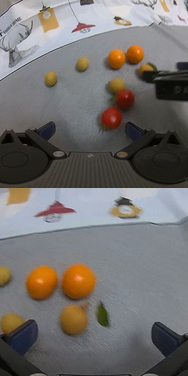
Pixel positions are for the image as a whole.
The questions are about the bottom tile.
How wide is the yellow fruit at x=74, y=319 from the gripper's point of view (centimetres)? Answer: 2.8 centimetres
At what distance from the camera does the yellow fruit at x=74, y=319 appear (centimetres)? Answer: 18.3 centimetres
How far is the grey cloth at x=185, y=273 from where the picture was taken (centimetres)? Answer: 22.6 centimetres
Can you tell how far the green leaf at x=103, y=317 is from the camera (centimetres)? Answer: 19.9 centimetres
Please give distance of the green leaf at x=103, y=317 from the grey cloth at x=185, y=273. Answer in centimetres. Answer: 12.1 centimetres
